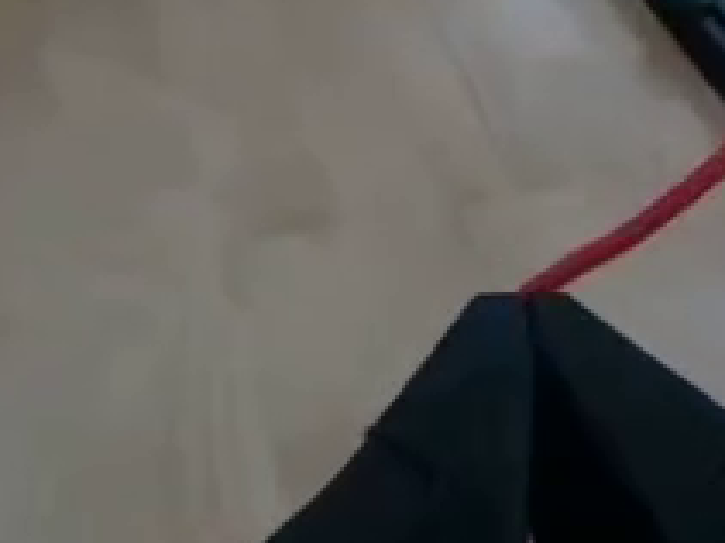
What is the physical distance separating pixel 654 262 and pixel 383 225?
0.310 ft

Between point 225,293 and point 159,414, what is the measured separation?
1.91 inches

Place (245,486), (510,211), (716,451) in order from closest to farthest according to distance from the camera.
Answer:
(716,451)
(245,486)
(510,211)

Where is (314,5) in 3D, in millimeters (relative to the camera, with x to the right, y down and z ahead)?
(-20, -114, 470)

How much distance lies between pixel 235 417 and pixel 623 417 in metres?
0.26

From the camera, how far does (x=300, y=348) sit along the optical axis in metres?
0.35

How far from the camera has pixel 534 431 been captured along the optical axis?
8.0 cm

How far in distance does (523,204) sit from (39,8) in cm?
21.5

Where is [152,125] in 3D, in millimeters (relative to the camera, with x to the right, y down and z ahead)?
(-77, -55, 413)

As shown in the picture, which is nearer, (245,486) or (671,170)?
(245,486)

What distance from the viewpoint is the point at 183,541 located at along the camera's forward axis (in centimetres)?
30.6

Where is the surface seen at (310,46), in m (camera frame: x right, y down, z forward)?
(-0.021, -0.092, 0.451)

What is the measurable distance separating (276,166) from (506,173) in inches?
3.31

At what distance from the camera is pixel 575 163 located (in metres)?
0.41

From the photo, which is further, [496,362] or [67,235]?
[67,235]

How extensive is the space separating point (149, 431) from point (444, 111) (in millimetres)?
174

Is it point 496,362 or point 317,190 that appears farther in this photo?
point 317,190

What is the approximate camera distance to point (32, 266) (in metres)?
0.36

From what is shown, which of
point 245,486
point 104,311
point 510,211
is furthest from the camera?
point 510,211

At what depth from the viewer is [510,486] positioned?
67mm

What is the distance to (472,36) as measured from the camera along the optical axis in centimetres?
46.3

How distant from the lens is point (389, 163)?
0.41 m

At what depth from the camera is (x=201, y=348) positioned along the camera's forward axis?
348 mm
